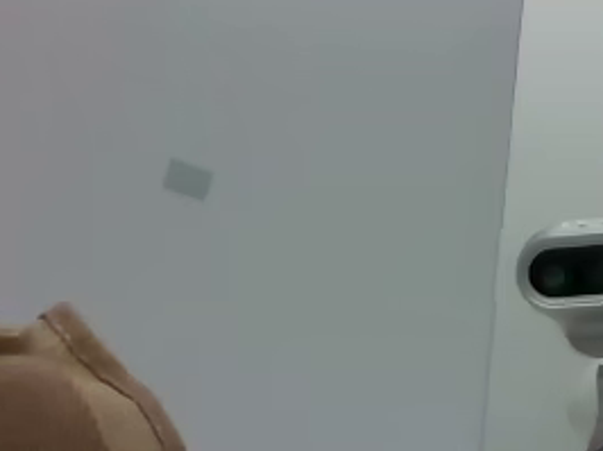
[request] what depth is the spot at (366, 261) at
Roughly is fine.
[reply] It's about 90 cm away.
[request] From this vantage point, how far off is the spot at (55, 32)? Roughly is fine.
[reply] 91 cm or so.
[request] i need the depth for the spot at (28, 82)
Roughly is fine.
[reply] It's roughly 91 cm from the lens.
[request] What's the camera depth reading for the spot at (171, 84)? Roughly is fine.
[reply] The depth is 91 cm.
